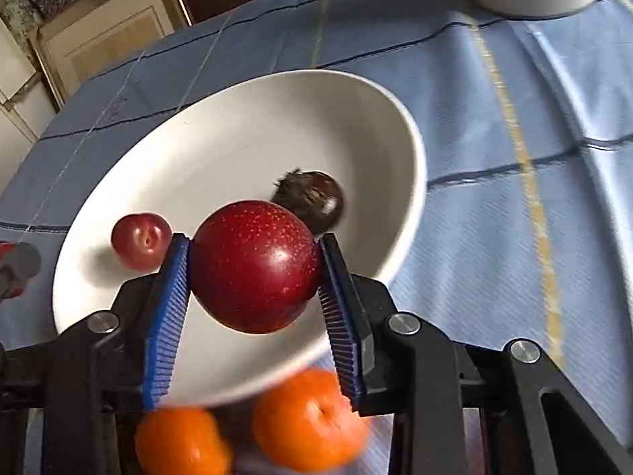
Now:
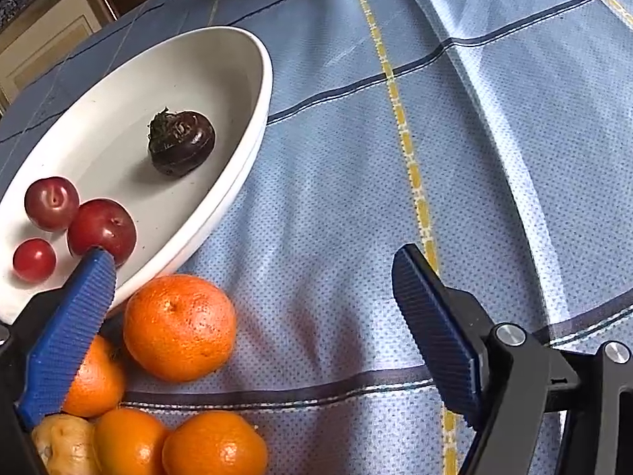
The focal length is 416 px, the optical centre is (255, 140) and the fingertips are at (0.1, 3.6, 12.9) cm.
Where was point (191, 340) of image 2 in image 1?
[335, 441]
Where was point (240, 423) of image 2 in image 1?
out of view
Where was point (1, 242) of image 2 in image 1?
[74, 271]
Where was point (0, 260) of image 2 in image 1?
[72, 288]
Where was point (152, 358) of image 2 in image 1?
[282, 448]
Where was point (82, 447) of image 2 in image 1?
out of view
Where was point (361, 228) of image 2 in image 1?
[497, 333]
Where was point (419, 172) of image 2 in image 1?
[556, 282]
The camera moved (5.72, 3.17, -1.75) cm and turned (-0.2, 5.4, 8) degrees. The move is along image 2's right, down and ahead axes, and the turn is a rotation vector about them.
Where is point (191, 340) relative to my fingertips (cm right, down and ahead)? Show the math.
Same point in image 1: (335, 441)
Lens distortion: too large to triangulate
Estimated depth ≈ 14.1 cm
Right of the camera ≈ -2.4 cm
Down from the camera ≈ 7.5 cm
From the fingertips = (right, down, depth) - fingertips = (-2.4, 7.5, 14.1) - (0.1, 3.6, 12.9) = (-2.5, 3.9, 1.2) cm
Would the fingertips close on that exact spot? no
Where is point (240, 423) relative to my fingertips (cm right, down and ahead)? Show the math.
Same point in image 1: out of view, so can't triangulate
Estimated depth ≈ 11.8 cm
Right of the camera ≈ -0.5 cm
Down from the camera ≈ 9.7 cm
From the fingertips = (right, down, depth) - fingertips = (-0.5, 9.7, 11.8) - (0.1, 3.6, 12.9) = (-0.6, 6.1, -1.1) cm
Would the fingertips close on that exact spot? no
